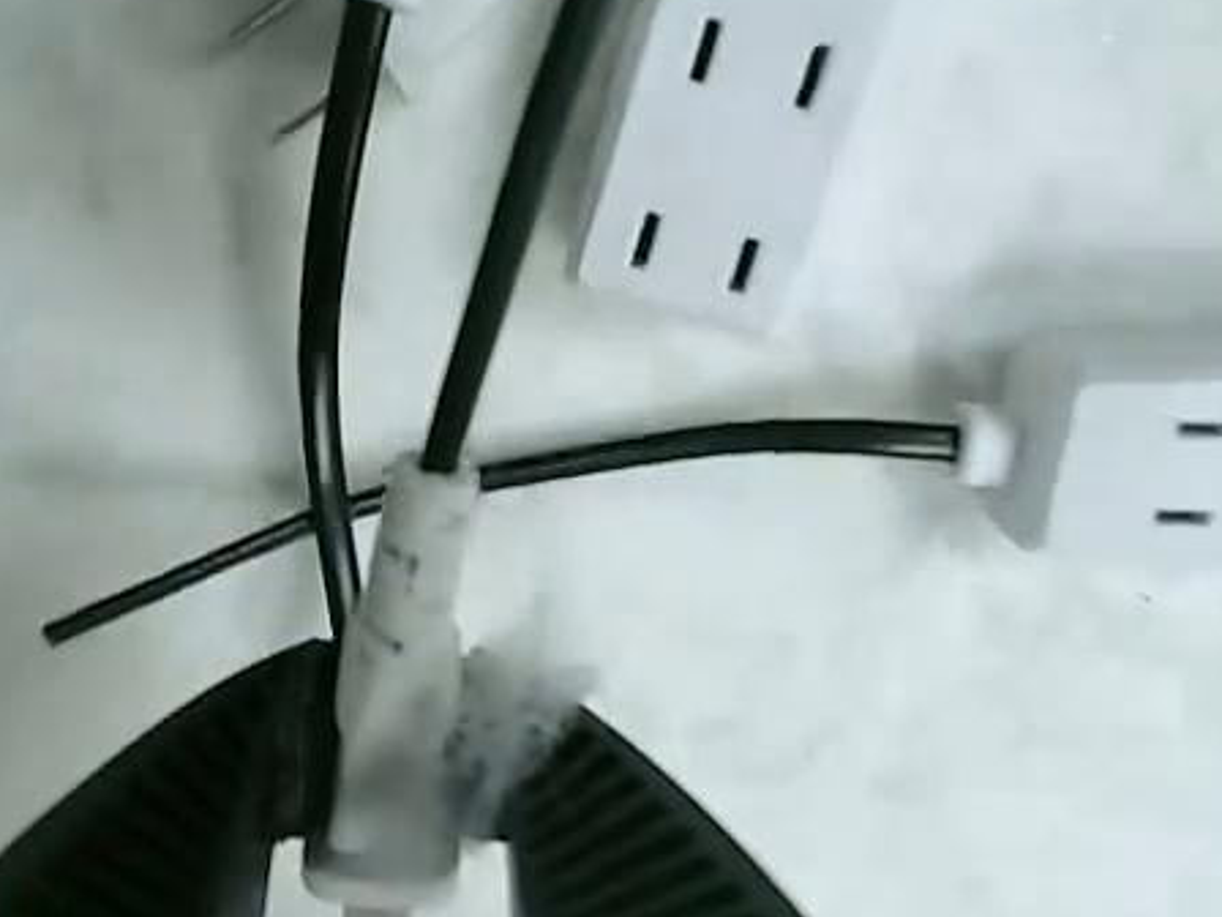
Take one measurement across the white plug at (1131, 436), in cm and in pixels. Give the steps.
Real span ≈ 3.0 cm
Endpoints: (1131, 328), (1131, 560)
Apparent span = 560 - 328 = 232 px
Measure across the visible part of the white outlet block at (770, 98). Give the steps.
Real span ≈ 2.5 cm
Endpoints: (633, 50), (846, 125)
Apparent span = √((846 - 633)² + (125 - 50)²) = 226 px
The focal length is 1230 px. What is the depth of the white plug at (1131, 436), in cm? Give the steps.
Distance from the camera = focal length · real span / apparent span = 1230 · 3.0 / 232 = 15.9 cm
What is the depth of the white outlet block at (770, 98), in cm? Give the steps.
Distance from the camera = focal length · real span / apparent span = 1230 · 2.5 / 226 = 13.6 cm
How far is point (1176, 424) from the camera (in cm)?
15.2
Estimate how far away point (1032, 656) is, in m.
0.187
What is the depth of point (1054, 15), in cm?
15.2
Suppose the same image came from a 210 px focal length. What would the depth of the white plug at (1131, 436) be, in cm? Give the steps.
Distance from the camera = focal length · real span / apparent span = 210 · 3.0 / 232 = 2.7 cm
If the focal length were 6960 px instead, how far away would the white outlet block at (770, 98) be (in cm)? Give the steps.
Distance from the camera = focal length · real span / apparent span = 6960 · 2.5 / 226 = 77.0 cm
